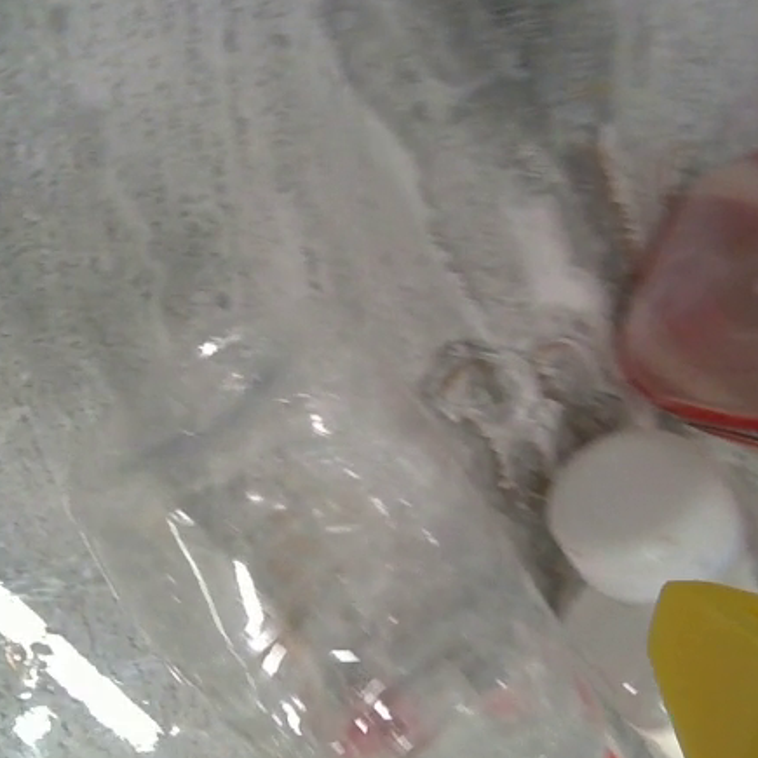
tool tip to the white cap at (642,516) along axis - 5.6 centimeters
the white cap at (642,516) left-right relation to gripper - right
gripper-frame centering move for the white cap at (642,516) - right 7.8 centimeters, down 2.9 centimeters
